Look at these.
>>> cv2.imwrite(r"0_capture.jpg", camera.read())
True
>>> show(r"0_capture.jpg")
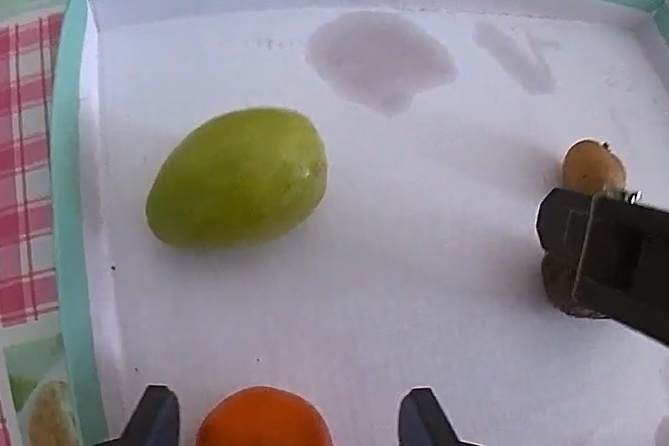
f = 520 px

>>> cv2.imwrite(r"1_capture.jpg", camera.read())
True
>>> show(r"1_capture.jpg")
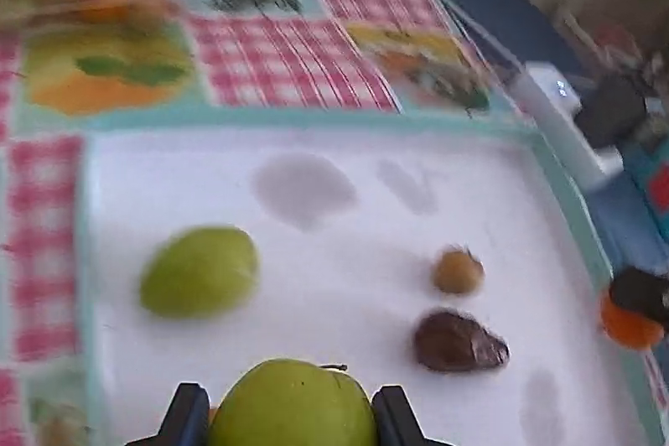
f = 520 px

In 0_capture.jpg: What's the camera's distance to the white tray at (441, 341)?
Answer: 157 millimetres
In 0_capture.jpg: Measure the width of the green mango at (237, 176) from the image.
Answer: 48 millimetres
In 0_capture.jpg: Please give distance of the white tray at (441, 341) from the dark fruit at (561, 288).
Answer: 43 millimetres
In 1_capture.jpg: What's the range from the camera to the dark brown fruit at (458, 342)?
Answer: 221 millimetres
